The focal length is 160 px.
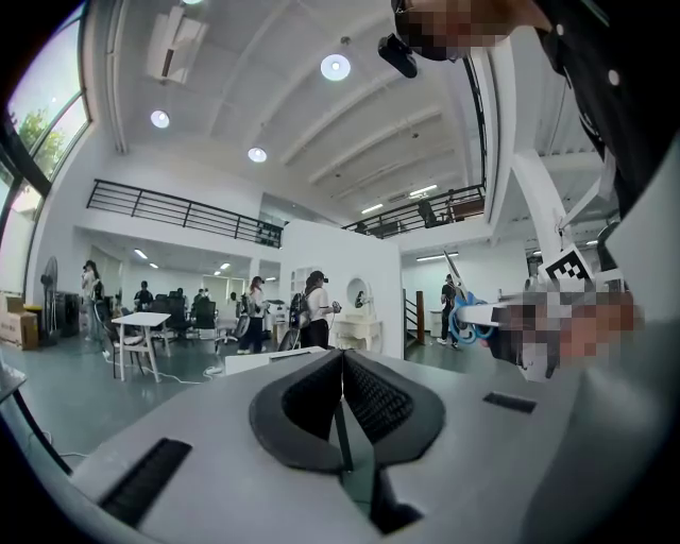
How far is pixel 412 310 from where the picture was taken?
4.10 metres

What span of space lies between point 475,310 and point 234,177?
19.705 ft

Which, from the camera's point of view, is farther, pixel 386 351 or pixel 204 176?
pixel 204 176

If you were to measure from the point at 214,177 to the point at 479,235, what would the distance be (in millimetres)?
7179

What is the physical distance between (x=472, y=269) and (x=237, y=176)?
738.5 centimetres

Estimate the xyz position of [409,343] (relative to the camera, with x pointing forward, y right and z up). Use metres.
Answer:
(3.018, 1.430, -1.520)

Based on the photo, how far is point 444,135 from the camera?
143.86 inches

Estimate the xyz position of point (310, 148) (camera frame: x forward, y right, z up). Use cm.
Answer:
(464.6, -102.5, 420.0)

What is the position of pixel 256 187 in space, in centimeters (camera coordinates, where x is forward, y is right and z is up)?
(461.2, -279.2, 277.2)

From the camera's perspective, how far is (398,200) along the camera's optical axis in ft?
20.74

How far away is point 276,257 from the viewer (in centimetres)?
482.4

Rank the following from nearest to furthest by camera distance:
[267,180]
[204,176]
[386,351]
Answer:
[386,351] < [204,176] < [267,180]

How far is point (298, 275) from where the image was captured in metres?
3.86

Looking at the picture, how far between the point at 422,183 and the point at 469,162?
268.6 cm

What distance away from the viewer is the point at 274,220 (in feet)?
21.82

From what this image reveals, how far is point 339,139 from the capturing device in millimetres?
4355

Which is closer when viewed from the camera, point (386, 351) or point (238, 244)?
point (386, 351)

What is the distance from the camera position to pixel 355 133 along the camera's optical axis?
4.11m

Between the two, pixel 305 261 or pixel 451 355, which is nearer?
pixel 451 355

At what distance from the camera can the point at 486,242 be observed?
331.9cm

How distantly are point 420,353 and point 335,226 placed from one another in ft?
20.57

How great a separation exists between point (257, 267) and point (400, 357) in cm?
420.1

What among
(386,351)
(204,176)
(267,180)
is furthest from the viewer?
(267,180)
